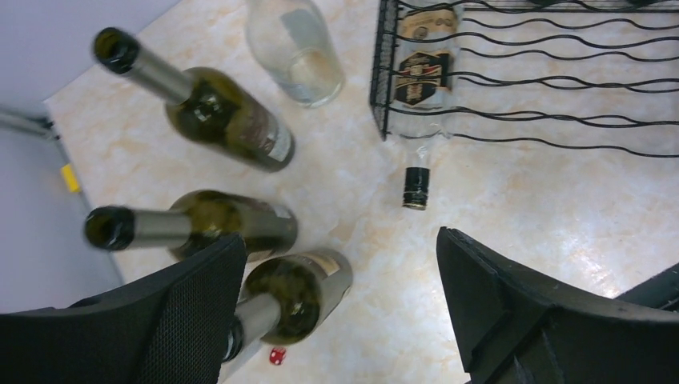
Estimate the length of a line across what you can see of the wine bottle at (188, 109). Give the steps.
Real size ≈ 6.3 cm
Endpoints: (179, 132), (206, 68)
Apparent size = √((206 − 179)² + (132 − 68)²) = 69 px
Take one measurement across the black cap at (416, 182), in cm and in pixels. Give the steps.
Real size ≈ 4.7 cm
Endpoints: (414, 208), (418, 167)
Apparent size = √((418 − 414)² + (208 − 167)²) = 41 px
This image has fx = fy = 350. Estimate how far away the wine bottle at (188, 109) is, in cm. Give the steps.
Distance = focal length × real size / apparent size = 350 × 6.3 / 69 = 32.0 cm
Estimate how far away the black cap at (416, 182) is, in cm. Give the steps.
Distance = focal length × real size / apparent size = 350 × 4.7 / 41 = 40.1 cm
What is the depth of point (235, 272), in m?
0.13
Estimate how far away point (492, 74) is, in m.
0.46
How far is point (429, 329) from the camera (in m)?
0.44
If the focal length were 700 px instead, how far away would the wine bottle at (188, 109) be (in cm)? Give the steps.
Distance = focal length × real size / apparent size = 700 × 6.3 / 69 = 63.9 cm
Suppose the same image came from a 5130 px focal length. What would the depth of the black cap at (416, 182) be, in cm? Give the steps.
Distance = focal length × real size / apparent size = 5130 × 4.7 / 41 = 588.1 cm
